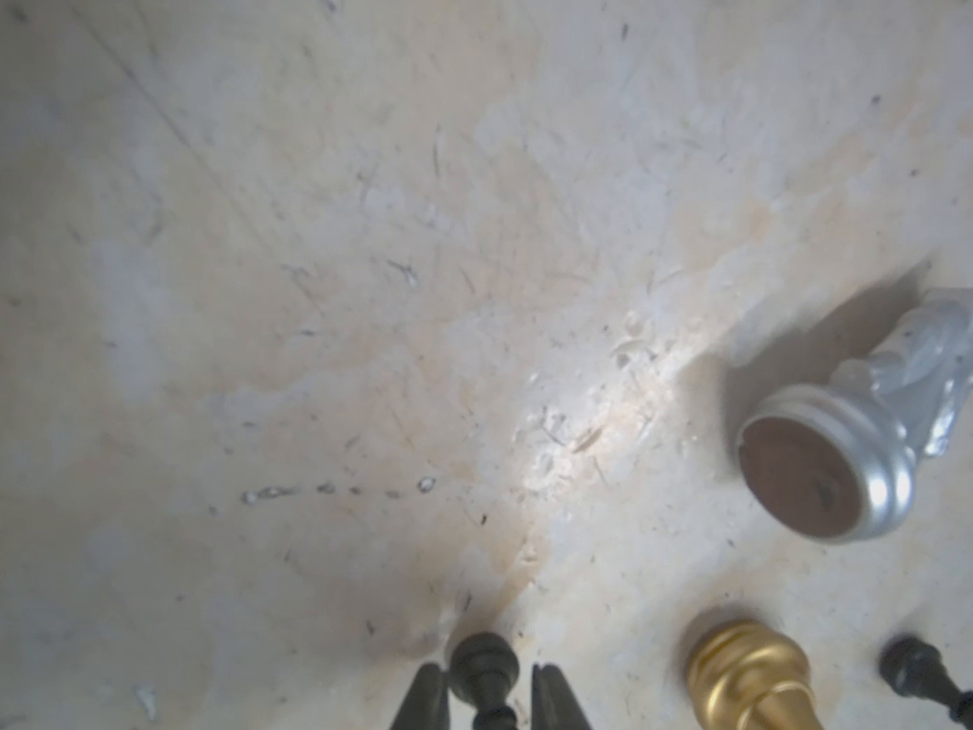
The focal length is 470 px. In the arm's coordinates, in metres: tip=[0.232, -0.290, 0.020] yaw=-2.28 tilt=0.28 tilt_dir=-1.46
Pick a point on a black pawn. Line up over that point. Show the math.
Black pawn: at (482, 700)
Going straight down, the gripper lands at: (471, 672)
Gap right in the picture ≈ 0.002 m
Gap up in the picture ≈ -0.002 m
Picture right, in the arm's axes = (cos(yaw), sin(yaw)) = (cos(-2.28), sin(-2.28)) = (-0.651, -0.759)
Picture up, in the arm's axes = (-sin(yaw), cos(yaw)) = (0.759, -0.651)
Move = gap right × picture right + gap up × picture up = 0.002 × (-0.651, -0.759) + (-0.002) × (0.759, -0.651) = (-0.003, 0.000) m
Target = tip + move = (0.232, -0.290) + (-0.003, 0.000) = (0.229, -0.290) m
Length of the move = √((-0.003)² + 0.000²) = 0.003 m
Lined up before the move (within 0.02 m)? 0.003 < 0.02, so yes
